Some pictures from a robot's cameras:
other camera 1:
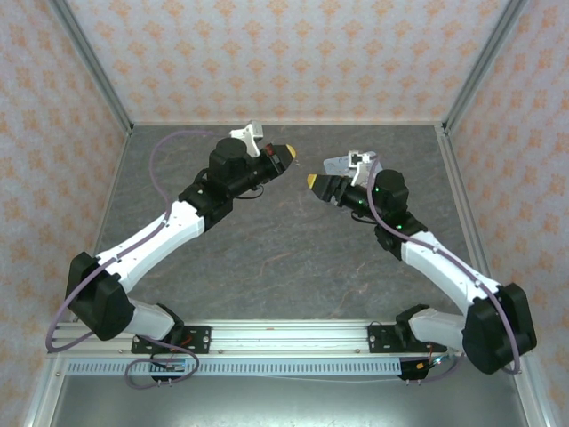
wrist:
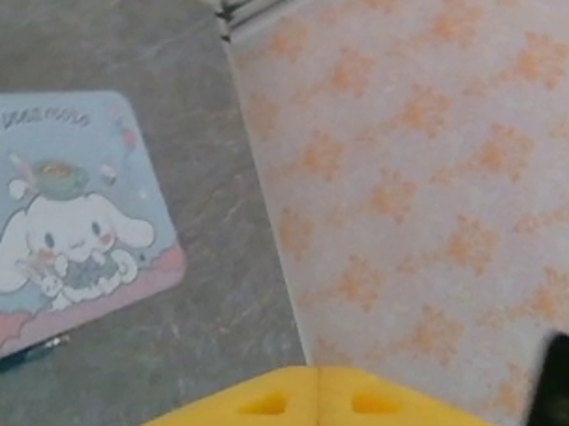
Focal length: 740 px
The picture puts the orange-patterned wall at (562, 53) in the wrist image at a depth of 0.67 m.
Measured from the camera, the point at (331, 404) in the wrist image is 0.08 m away.
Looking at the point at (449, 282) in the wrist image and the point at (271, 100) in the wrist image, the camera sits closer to the point at (449, 282) in the wrist image.
